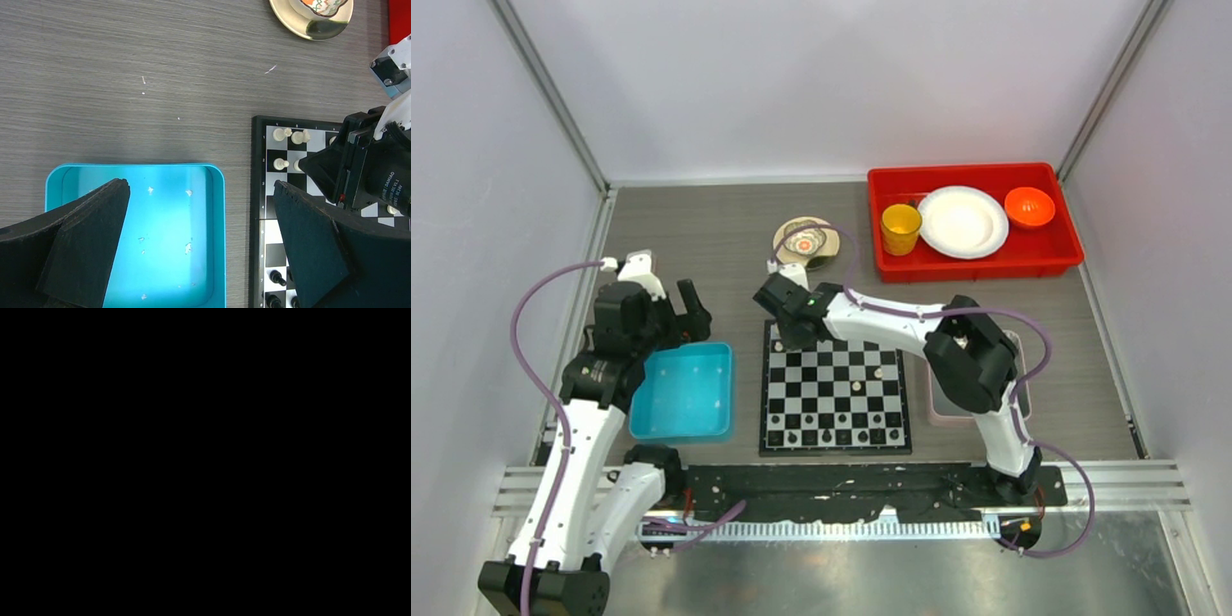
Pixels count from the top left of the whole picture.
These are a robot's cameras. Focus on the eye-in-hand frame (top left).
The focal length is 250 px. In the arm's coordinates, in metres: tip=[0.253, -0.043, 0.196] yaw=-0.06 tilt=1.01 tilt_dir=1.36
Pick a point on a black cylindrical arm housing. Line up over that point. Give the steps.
Black cylindrical arm housing: pixel (392, 186)
Spot straight below the gripper: (168, 184)
Offset right in the picture: about 0.169 m
Offset up in the picture: about -0.002 m
Picture right, in the arm's axes = (cos(yaw), sin(yaw)) = (cos(-0.06), sin(-0.06)) = (0.998, -0.060)
Picture up, in the arm's axes = (-sin(yaw), cos(yaw)) = (0.060, 0.998)
Move = offset right * picture right + offset up * picture up = 0.169 * (0.998, -0.060) + (-0.002) * (0.060, 0.998) = (0.169, -0.012) m
Goal = tip + move = (0.253, -0.043) + (0.169, -0.012) = (0.422, -0.055) m
Length of the move = sqrt(0.169^2 + (-0.012)^2) = 0.169 m
Lined up before moving (within 0.02 m)? 0.169 >= 0.02, so no
